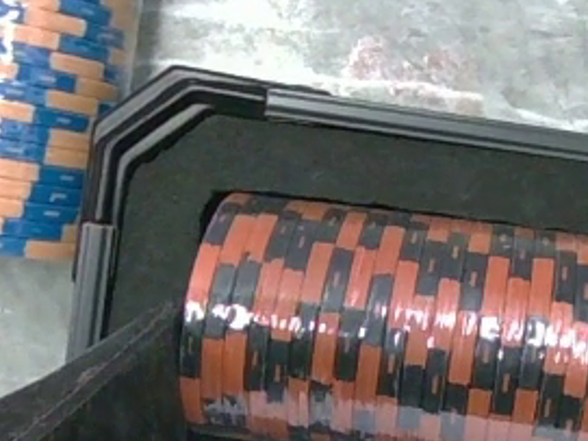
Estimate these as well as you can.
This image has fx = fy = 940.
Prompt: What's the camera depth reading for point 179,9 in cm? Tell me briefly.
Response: Somewhere near 20.9 centimeters.

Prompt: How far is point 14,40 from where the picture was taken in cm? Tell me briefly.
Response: Maybe 17.1 centimeters.

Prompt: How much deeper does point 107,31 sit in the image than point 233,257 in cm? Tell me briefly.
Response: 3.5 centimeters farther.

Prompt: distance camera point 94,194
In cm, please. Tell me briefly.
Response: 15.8 centimeters.

